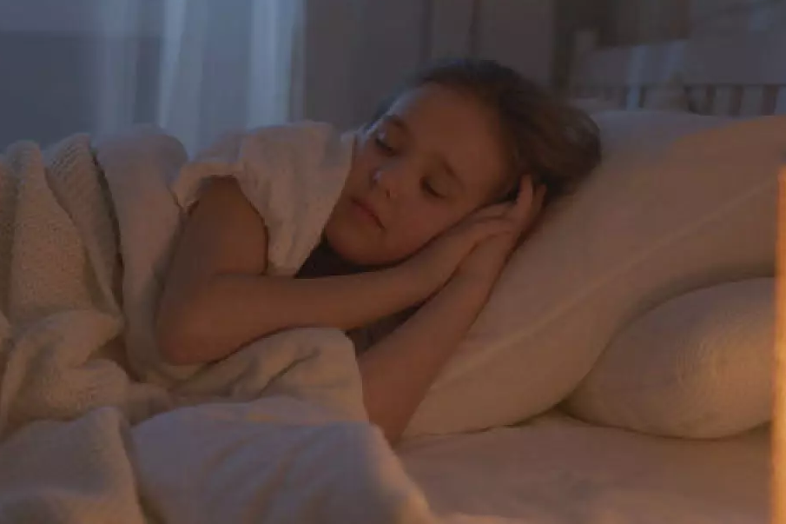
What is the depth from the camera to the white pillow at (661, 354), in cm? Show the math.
Edges: (560, 403), (773, 403)
True size across the view ≈ 18.7 cm
Size in the image = 773 − 560 = 213 px
Focal length ≈ 1120 px
Depth = focal length × true size ÷ size in the image = 1120 × 18.7 ÷ 213 = 98.3 cm
